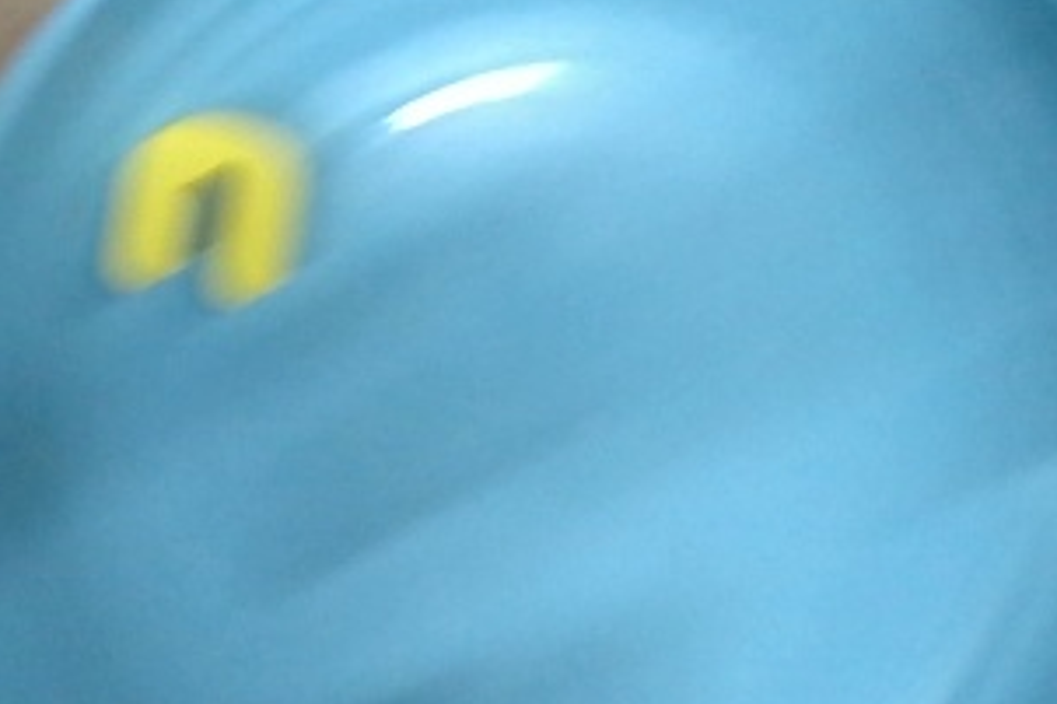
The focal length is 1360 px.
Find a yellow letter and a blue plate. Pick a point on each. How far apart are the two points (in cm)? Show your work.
Yellow letter: pixel (243, 159), depth ~ 19.0 cm
Blue plate: pixel (565, 352), depth ~ 21.1 cm
Difference across the image ~ 5.5 cm
Depth difference = 21.1 - 19.0 = 2.1 cm
Total distance = sqrt(difference across the image**2 + depth difference**2) = sqrt(5.5**2 + 2.1**2) = 5.9 cm
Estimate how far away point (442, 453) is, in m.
0.21
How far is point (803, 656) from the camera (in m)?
0.23
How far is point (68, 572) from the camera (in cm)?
20.3
